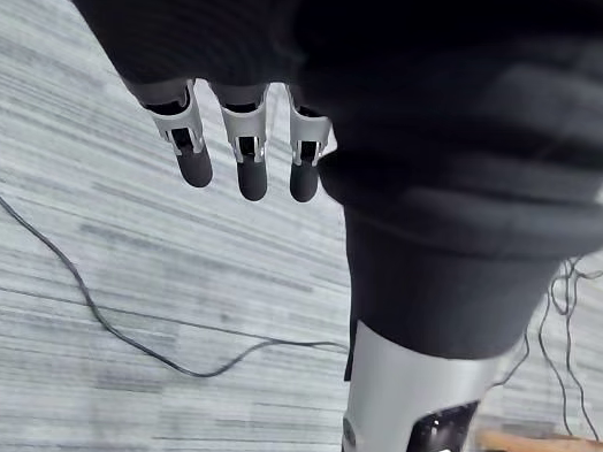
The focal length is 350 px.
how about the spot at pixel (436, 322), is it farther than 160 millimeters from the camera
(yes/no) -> no
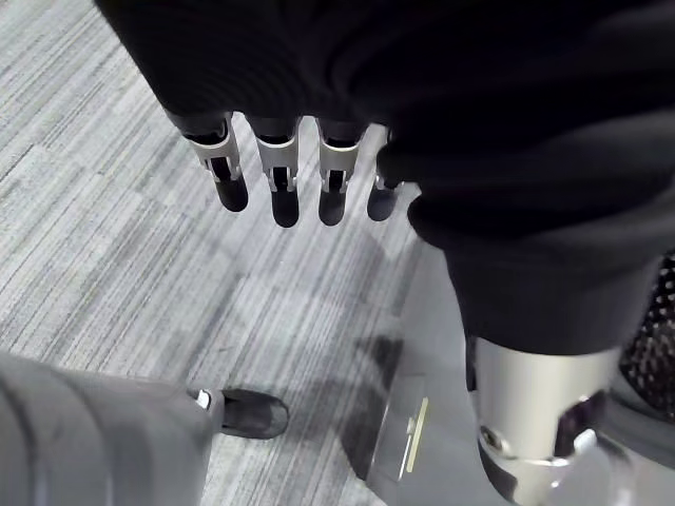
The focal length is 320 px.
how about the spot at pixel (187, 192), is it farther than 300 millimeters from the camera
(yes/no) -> yes
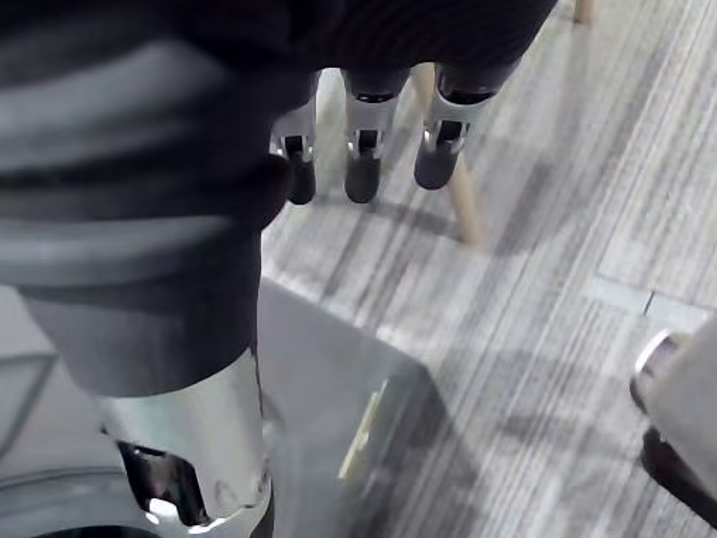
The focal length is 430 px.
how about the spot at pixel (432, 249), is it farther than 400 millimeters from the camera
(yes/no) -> yes
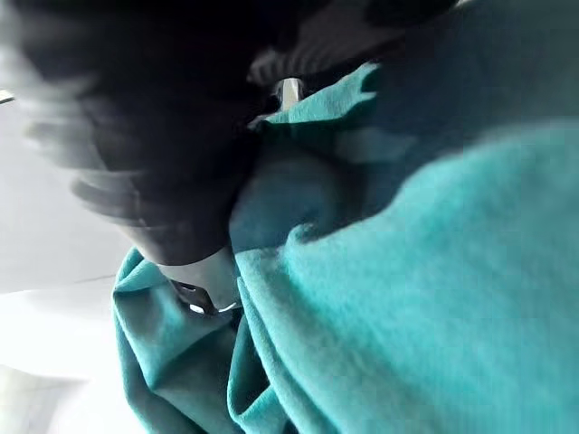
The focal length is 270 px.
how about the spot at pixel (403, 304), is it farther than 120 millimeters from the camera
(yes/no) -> no
